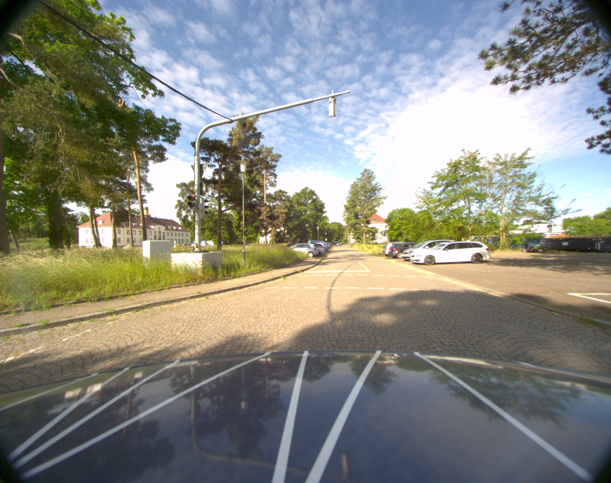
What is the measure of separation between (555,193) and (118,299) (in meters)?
33.2

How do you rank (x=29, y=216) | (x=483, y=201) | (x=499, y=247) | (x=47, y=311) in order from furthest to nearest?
1. (x=499, y=247)
2. (x=483, y=201)
3. (x=29, y=216)
4. (x=47, y=311)

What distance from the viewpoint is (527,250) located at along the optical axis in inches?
849

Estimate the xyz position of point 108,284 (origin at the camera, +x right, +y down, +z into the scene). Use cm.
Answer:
(-591, 121, 640)

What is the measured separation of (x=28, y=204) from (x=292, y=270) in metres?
15.4

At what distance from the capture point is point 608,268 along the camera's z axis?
9.95 meters

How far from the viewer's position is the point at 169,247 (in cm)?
1014

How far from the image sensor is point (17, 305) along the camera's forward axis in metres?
5.01

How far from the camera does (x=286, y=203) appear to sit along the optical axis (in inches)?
2786

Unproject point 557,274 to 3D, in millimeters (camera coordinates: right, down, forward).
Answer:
(10911, 1321, 9335)

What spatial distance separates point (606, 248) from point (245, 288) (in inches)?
1447

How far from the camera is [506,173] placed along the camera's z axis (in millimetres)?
20331

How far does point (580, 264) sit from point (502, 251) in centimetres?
1063

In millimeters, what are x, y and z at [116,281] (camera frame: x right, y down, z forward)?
(-5831, 1163, 6567)

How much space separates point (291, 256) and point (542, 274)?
43.1 ft

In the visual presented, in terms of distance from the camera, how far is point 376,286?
775 centimetres

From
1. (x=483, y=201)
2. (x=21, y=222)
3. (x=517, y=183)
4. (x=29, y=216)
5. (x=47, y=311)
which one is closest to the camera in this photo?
(x=47, y=311)

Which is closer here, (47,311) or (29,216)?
(47,311)

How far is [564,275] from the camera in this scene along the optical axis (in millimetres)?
8956

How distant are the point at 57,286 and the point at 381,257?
22.2 metres

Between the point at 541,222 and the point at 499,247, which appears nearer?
the point at 541,222

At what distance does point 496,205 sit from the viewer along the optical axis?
24264 millimetres
